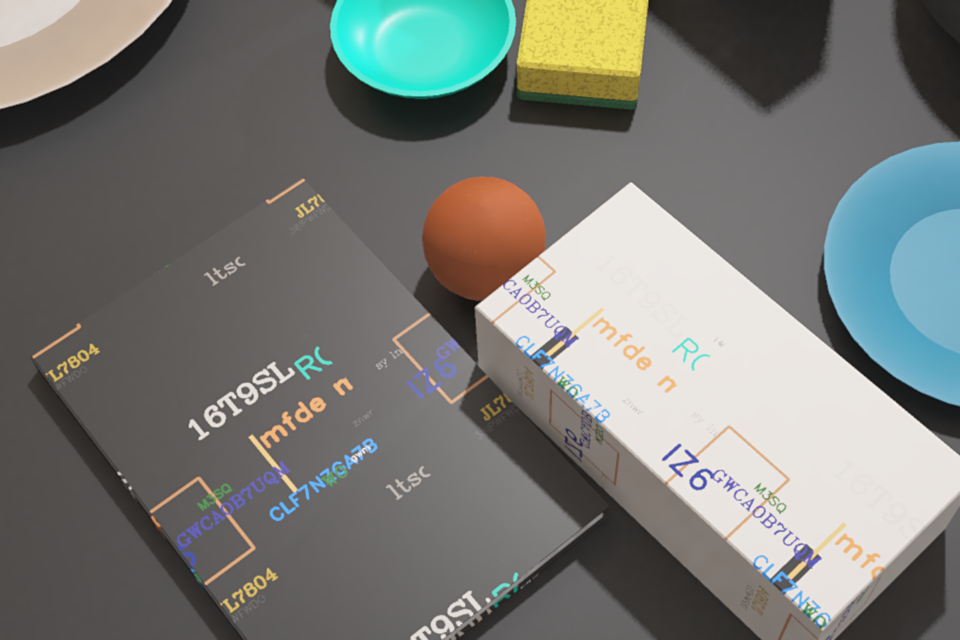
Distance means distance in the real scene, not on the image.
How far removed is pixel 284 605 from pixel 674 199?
0.894 feet

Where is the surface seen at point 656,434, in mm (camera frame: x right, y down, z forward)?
(71, 46, 600)

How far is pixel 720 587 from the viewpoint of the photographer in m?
0.615

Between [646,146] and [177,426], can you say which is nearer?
[177,426]

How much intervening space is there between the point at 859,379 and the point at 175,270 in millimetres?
314

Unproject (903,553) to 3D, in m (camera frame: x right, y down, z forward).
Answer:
(0.165, 0.091, 0.583)

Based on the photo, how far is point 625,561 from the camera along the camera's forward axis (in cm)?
63.5

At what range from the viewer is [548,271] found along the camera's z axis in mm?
640

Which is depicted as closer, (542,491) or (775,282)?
(542,491)

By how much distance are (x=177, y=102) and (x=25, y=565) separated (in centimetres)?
25.3

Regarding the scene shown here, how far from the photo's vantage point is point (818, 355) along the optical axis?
61.6 centimetres

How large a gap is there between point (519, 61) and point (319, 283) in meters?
0.152

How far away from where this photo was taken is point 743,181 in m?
0.731

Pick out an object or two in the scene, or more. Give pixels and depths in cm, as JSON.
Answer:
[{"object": "ball", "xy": [481, 235], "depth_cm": 65.7}, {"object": "box", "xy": [717, 420], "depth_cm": 60.3}]

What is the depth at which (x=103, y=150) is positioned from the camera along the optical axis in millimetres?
752

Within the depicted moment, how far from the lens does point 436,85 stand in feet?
2.495

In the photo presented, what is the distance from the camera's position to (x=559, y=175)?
28.99 inches

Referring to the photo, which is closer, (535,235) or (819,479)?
(819,479)
